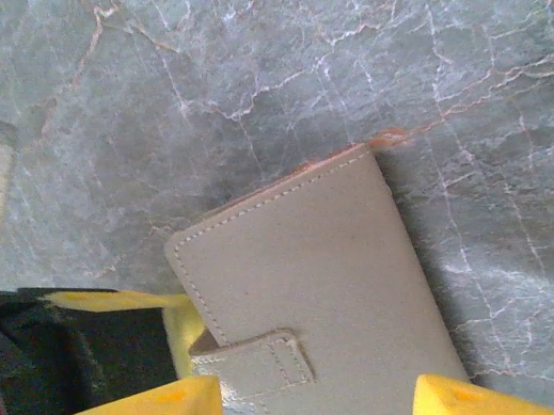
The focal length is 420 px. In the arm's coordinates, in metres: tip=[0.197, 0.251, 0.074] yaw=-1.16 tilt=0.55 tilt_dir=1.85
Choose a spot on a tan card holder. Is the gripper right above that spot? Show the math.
Tan card holder: at (322, 293)
Going straight down, the gripper lands at: (392, 304)
Offset right in the picture ≈ -0.020 m
Offset up in the picture ≈ 0.002 m
Picture right, in the arm's axes = (cos(yaw), sin(yaw)) = (cos(-1.16), sin(-1.16)) = (0.399, -0.917)
Picture up, in the arm's axes = (-sin(yaw), cos(yaw)) = (0.917, 0.399)
Move = offset right × picture right + offset up × picture up = -0.020 × (0.399, -0.917) + 0.002 × (0.917, 0.399) = (-0.006, 0.019) m
Goal = tip + move = (0.197, 0.251) + (-0.006, 0.019) = (0.191, 0.270) m
Distance to move = √((-0.006)² + 0.019²) = 0.01992 m
Lined up (within 0.02 m)? 0.01992 < 0.02, so yes
